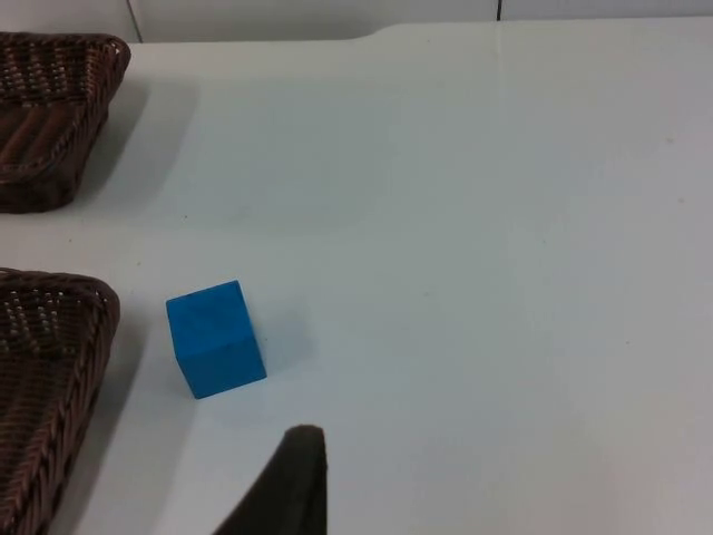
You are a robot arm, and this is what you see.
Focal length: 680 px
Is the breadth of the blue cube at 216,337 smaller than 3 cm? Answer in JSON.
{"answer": false}
